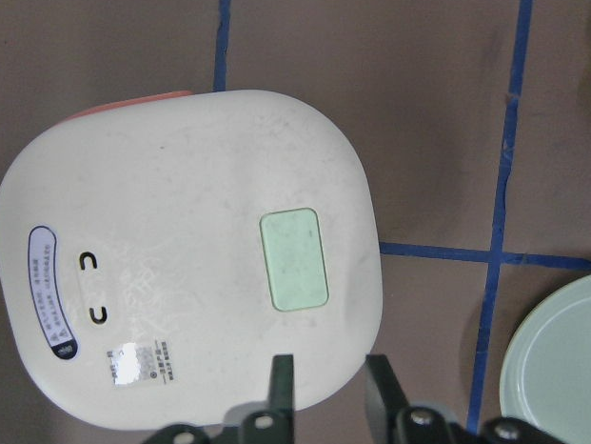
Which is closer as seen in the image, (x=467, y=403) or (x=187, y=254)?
(x=187, y=254)

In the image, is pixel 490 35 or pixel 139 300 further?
pixel 490 35

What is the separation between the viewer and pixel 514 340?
1.173ft

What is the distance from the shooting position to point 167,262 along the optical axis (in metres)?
0.198

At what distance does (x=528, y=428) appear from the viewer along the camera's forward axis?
0.350 ft

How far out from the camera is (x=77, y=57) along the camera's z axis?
0.380 metres

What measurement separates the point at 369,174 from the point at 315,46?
11.6cm

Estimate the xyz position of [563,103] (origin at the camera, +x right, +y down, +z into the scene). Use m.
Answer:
(0.218, -0.096, 0.354)

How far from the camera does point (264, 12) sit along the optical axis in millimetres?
364

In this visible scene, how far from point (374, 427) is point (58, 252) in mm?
156

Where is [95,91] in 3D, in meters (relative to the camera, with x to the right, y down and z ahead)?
(-0.174, -0.113, 0.383)

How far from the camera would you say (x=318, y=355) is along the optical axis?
20.2cm

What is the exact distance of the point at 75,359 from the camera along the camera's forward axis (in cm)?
20.6

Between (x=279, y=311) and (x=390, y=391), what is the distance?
0.250 feet

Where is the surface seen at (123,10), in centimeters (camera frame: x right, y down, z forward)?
(-14.6, -18.0, 37.3)

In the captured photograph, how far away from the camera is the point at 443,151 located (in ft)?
1.199

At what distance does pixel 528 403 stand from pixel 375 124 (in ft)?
0.885

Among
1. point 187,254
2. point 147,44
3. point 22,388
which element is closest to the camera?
point 187,254

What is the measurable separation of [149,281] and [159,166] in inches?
2.04

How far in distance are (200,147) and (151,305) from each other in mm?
75

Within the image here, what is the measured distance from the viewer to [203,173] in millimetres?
194

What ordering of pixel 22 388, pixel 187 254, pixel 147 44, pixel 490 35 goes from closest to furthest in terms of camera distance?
1. pixel 187 254
2. pixel 490 35
3. pixel 147 44
4. pixel 22 388

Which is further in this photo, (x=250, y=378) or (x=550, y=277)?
(x=550, y=277)
